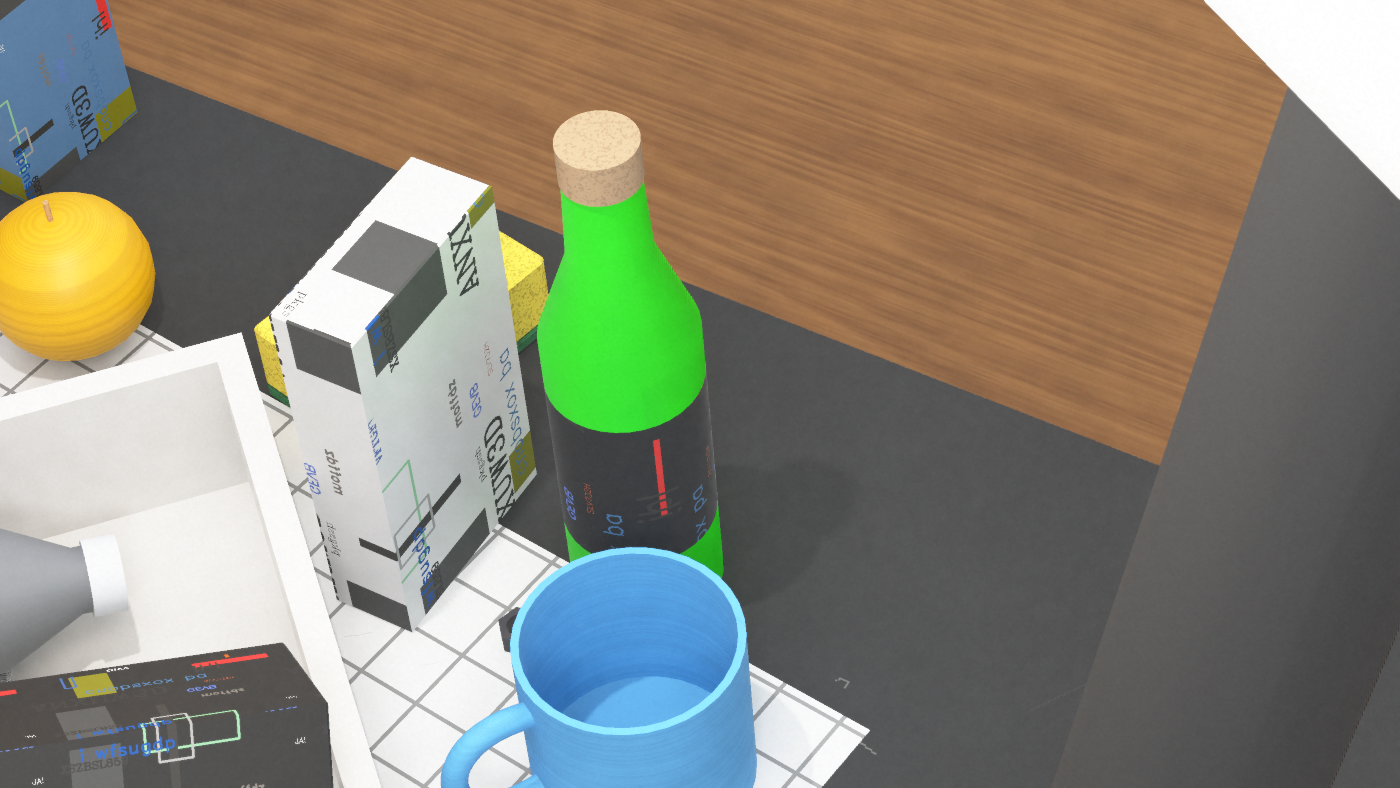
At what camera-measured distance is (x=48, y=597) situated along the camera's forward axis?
3.760ft

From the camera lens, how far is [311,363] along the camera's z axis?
1092 mm

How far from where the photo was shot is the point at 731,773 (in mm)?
1102

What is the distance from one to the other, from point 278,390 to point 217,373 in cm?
7.9

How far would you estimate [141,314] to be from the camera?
1.286 metres

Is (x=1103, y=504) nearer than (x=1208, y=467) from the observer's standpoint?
No

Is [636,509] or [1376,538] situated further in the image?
[636,509]

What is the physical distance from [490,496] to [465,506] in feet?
0.063

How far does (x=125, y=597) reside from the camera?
116.1 centimetres

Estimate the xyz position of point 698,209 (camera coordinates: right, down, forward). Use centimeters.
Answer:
(-0.1, -14.0, 230.6)

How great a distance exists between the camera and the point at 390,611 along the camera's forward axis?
118.8 cm

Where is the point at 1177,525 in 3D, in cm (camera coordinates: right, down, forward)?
(10.9, 3.0, 69.3)

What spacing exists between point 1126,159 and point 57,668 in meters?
1.297

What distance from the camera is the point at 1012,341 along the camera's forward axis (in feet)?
7.197

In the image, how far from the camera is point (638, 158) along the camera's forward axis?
40.72 inches

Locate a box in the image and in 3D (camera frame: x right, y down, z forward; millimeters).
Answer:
(407, 391), at (-107, -1, 1119)

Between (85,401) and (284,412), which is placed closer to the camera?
(85,401)

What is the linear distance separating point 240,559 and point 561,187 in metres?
0.261
